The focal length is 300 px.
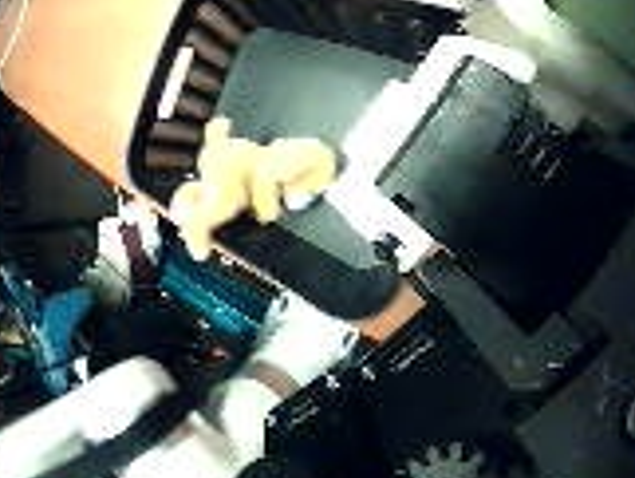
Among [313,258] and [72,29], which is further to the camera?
[72,29]

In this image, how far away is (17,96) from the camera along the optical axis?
2.272ft

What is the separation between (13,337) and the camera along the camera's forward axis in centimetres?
62.8

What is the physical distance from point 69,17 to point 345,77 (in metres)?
0.957

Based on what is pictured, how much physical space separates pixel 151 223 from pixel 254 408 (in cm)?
106.7

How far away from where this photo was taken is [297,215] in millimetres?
415

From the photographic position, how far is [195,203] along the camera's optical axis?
0.299 metres

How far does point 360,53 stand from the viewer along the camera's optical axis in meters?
0.354

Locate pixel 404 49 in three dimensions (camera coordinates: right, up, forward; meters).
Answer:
(0.113, 0.215, 0.306)

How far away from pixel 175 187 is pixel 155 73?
0.164 m

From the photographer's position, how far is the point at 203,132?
43.3cm

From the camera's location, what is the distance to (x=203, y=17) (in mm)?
311

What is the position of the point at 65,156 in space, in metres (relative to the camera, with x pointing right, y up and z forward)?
(-2.161, 0.637, 1.898)

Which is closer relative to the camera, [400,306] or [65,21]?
[400,306]

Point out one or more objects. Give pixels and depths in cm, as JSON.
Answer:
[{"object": "dark slatted container", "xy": [278, 84], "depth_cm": 39.4}, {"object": "yellow toy", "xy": [246, 179], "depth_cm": 30.5}]

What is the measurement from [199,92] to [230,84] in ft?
0.189

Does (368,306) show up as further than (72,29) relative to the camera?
No

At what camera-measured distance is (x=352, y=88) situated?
14.42 inches
